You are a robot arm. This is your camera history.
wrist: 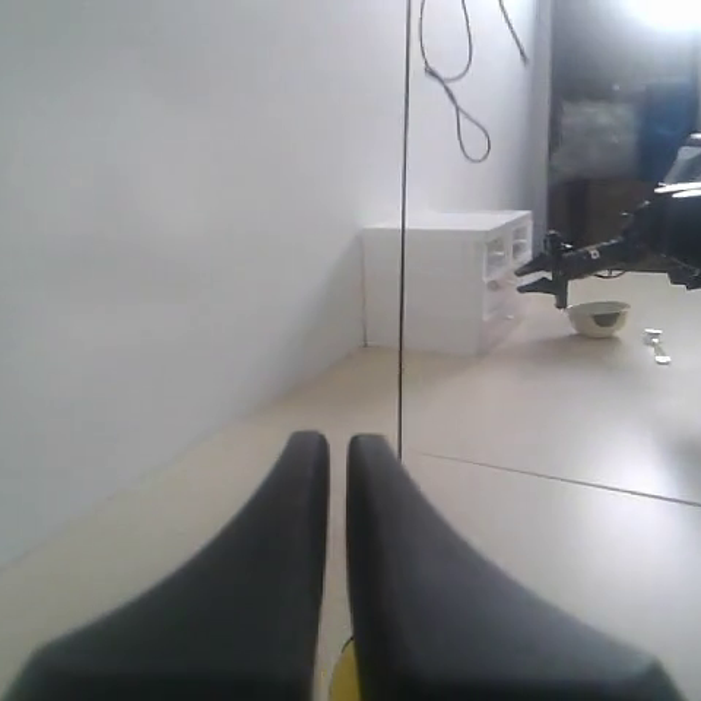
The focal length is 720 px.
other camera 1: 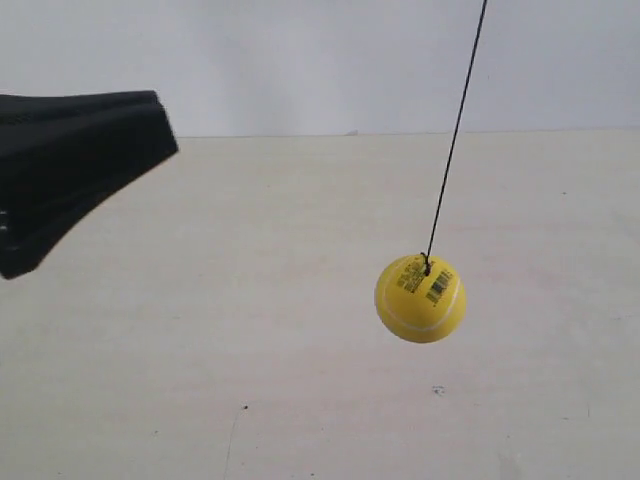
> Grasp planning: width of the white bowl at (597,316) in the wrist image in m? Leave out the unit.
0.07
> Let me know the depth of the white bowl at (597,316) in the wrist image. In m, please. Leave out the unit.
1.40
